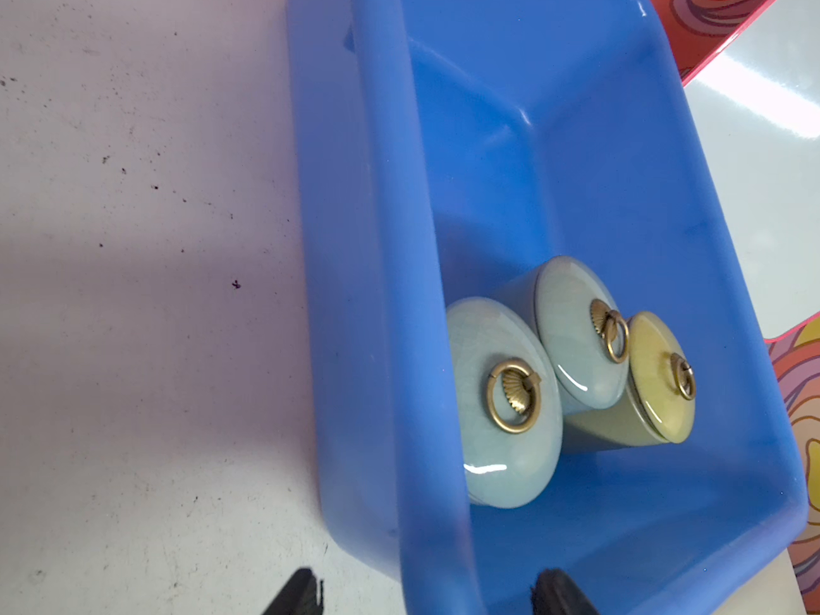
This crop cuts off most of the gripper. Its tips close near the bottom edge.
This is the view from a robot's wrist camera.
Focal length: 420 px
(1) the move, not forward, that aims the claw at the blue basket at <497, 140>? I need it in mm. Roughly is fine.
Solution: Translate 65mm right and 76mm up.
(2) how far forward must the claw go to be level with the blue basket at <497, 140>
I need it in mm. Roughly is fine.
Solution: 361mm along the approach axis.
